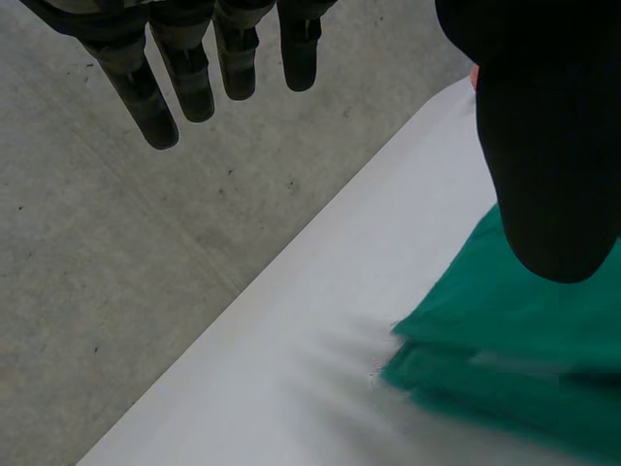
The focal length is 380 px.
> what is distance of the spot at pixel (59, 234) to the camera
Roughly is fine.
55 centimeters
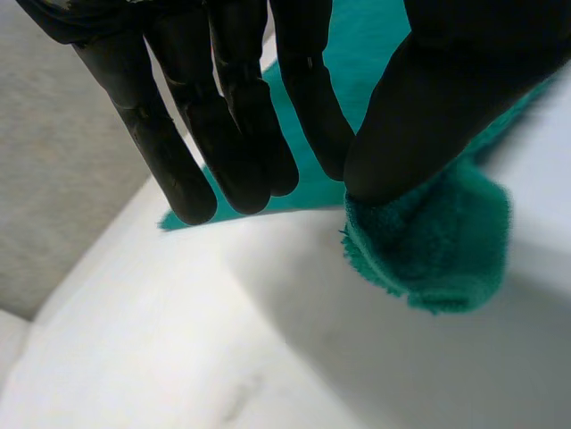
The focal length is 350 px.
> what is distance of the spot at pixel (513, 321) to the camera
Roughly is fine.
11 centimeters
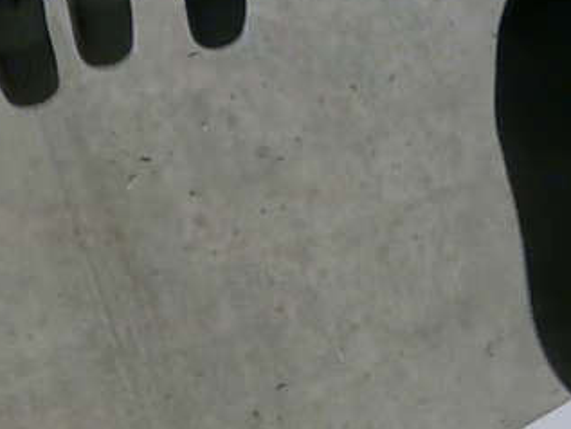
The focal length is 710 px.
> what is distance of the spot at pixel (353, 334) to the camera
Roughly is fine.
76 centimeters
